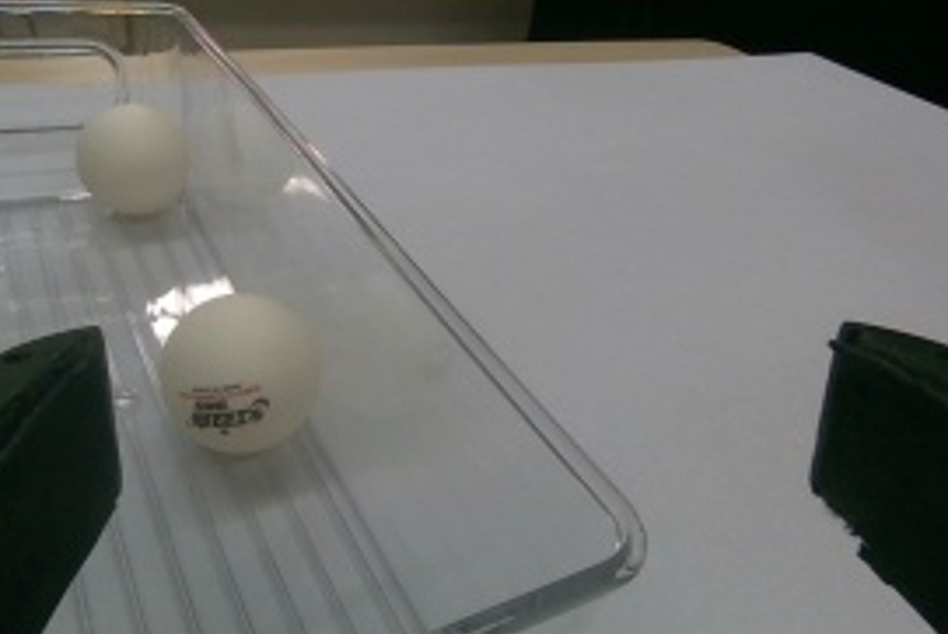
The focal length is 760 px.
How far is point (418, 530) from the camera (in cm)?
19.2
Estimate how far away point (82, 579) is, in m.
0.170
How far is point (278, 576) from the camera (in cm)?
17.7
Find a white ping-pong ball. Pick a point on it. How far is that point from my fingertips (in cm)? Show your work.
Where the fingertips would meet: pixel (453, 359), depth: about 11.4 cm
White ping-pong ball: pixel (243, 352), depth: about 17.6 cm
Ahead = object depth - fingertip depth = 17.6 - 11.4 = 6.2 cm
Right of the fingertips: about -4.3 cm
Down from the fingertips: about 0.3 cm
Straight-line distance = sqrt(ahead^2 + right^2 + down^2) = sqrt(6.2^2 + (-4.3)^2 + 0.3^2) = 7.6 cm
